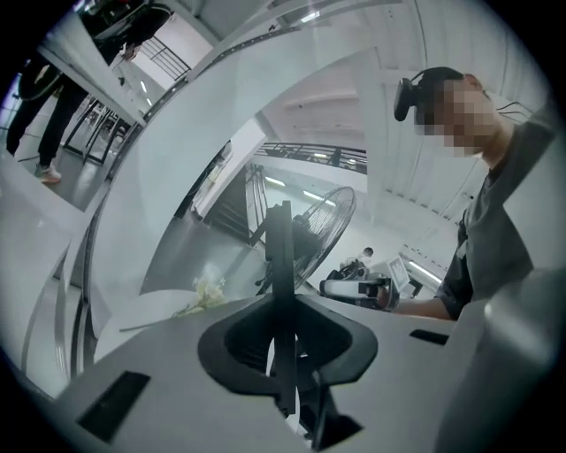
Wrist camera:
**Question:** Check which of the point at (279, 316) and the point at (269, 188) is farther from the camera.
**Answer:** The point at (269, 188).

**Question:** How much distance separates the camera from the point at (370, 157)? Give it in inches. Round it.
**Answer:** 65 inches.

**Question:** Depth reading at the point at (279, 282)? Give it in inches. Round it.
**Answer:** 4 inches.

